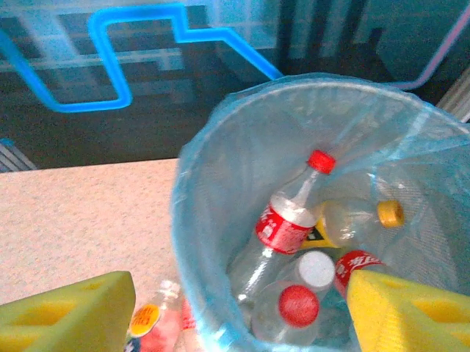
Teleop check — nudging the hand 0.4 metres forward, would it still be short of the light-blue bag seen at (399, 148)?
Nope
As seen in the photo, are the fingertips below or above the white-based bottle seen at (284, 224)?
Below
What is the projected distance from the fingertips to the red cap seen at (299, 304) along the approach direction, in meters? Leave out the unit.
0.08
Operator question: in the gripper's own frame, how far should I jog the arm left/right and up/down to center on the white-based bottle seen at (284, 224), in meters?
right 0.05 / down 0.13
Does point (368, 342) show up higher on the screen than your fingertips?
Nope
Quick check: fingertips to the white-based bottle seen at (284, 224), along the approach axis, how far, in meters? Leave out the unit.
0.21
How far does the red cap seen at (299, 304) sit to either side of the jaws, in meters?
right 0.04
